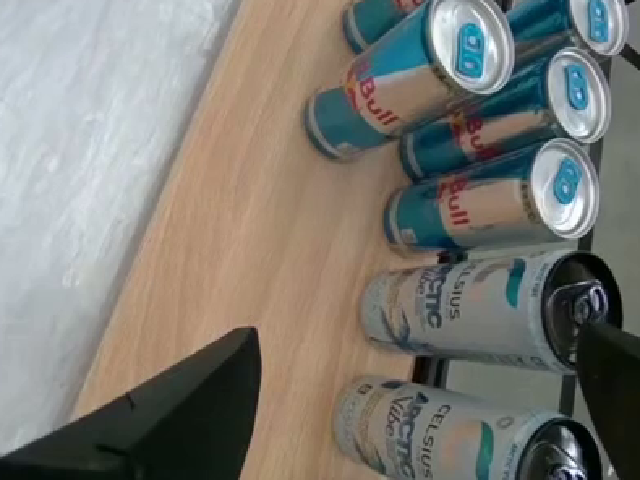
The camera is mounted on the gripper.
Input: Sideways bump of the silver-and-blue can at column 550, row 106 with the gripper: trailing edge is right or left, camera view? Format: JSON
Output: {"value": "left"}
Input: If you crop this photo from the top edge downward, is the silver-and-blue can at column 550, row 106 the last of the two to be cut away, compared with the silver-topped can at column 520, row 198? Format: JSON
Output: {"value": "no"}
